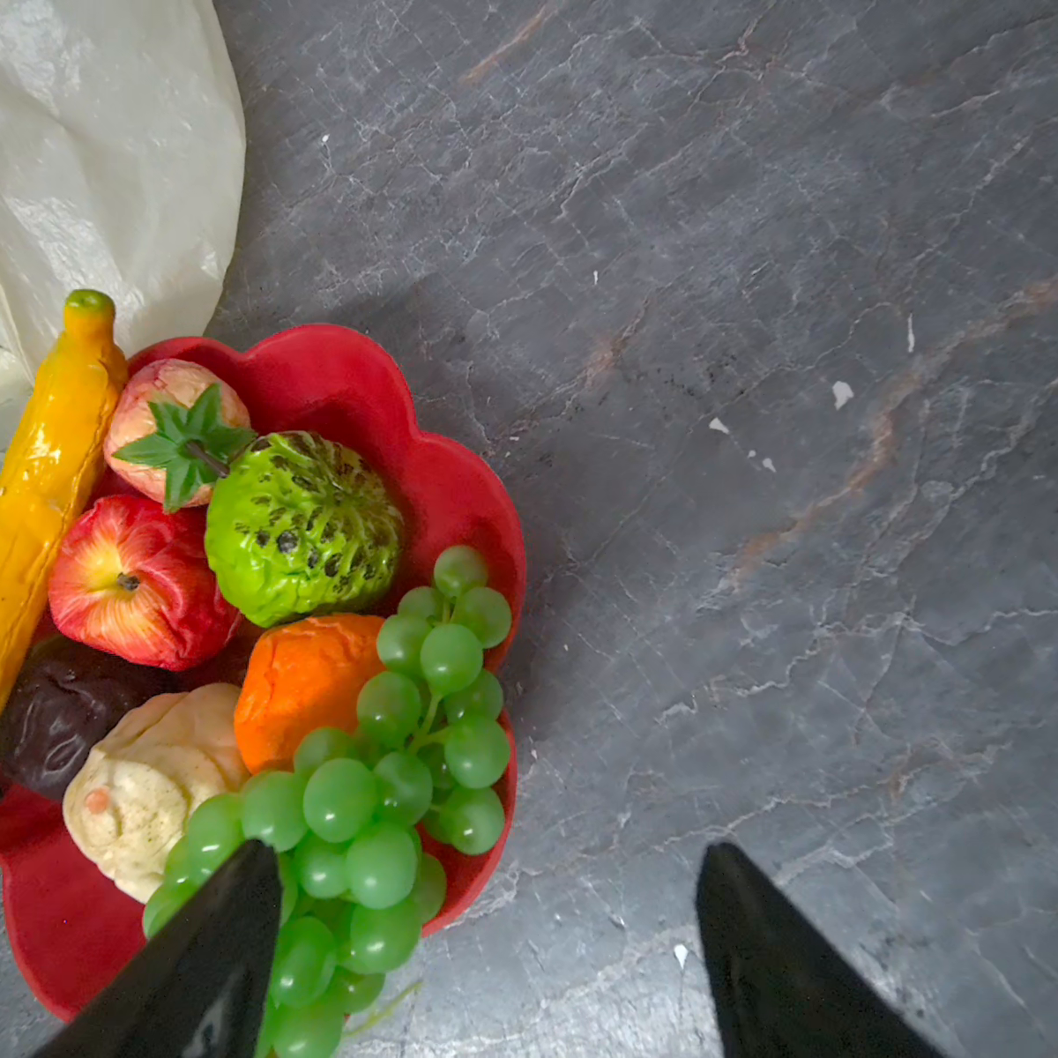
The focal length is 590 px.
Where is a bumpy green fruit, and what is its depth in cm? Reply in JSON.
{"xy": [304, 526], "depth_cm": 20.5}
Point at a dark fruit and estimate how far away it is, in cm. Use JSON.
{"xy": [66, 707], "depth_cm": 22.5}
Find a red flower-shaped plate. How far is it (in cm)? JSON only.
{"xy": [339, 376], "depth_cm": 24.5}
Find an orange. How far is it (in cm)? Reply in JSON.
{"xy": [304, 681], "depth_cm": 19.3}
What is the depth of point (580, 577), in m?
0.247
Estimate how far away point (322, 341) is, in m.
0.236
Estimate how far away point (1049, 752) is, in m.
0.198
